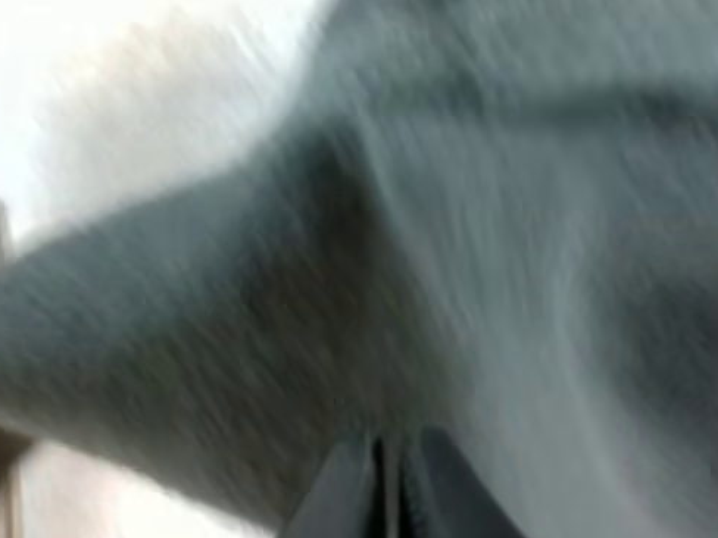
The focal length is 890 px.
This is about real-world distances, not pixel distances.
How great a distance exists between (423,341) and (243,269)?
0.126 ft

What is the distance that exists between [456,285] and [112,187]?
25.9 cm

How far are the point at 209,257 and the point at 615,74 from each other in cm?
8.1

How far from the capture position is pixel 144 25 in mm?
365

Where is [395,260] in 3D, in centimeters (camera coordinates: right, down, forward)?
(0.7, -0.2, 18.2)

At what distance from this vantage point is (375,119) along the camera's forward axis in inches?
7.41

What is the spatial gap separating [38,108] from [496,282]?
0.35m

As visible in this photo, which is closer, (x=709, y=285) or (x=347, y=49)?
(x=709, y=285)

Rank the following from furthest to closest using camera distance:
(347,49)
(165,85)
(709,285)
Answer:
(165,85) > (347,49) > (709,285)

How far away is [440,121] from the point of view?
0.18m

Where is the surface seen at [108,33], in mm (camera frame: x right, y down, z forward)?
(-109, -102, 391)

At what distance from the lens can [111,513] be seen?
42.2cm

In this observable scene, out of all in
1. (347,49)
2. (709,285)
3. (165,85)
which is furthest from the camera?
(165,85)

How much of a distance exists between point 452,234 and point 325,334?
32mm

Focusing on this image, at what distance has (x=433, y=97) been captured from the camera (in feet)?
0.59

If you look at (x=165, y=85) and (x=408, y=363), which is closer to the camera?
(x=408, y=363)

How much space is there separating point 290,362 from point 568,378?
53 mm

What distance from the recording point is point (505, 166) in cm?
16.6

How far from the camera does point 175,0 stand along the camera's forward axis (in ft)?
1.13

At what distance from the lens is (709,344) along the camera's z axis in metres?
0.14

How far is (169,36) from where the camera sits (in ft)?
1.15

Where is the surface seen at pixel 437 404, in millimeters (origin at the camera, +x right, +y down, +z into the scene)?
(16, 27, 179)

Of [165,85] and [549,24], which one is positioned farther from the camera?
[165,85]
